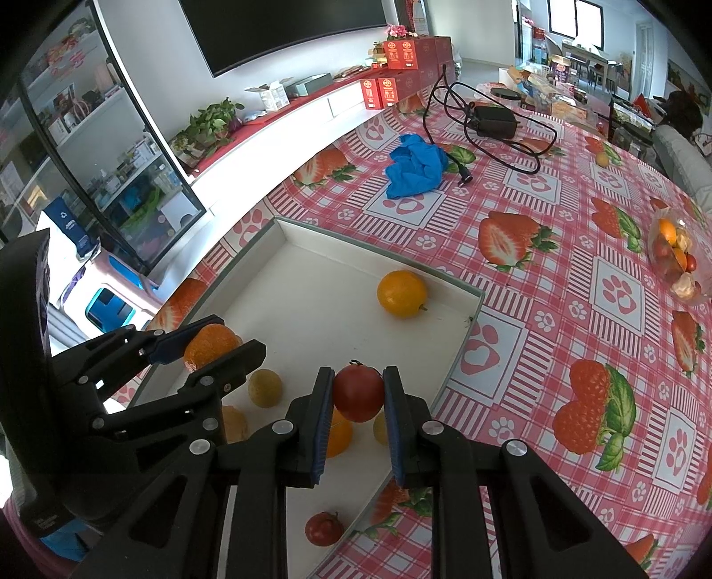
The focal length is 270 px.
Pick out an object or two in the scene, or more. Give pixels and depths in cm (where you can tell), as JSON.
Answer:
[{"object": "red tomato", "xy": [358, 392], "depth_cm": 10.5}, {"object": "bench", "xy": [557, 288], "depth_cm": 19.5}, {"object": "counter", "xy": [579, 213], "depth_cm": 23.3}, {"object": "white tray", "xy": [463, 320]}]

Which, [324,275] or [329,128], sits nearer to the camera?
[324,275]

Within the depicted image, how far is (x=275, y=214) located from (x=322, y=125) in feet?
5.76

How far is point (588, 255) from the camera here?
0.671 ft

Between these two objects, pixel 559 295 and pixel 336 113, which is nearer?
pixel 559 295

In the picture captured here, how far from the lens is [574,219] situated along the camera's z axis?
9.02 inches

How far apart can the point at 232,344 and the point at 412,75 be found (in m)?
2.41

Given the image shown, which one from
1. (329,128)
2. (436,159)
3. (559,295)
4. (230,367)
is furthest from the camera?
(329,128)

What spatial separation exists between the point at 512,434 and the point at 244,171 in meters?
1.68

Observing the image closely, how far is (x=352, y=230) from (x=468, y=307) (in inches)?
5.68

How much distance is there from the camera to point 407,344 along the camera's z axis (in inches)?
7.76

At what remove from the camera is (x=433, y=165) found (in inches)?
11.07

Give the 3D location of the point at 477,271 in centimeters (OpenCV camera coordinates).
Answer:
(10.3, -2.9, 22.1)

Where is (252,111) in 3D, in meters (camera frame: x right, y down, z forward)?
(-0.701, -1.267, 1.383)

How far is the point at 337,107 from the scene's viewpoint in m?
1.62

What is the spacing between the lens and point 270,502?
0.155 ft

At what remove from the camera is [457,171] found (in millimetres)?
302

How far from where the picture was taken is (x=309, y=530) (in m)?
0.12
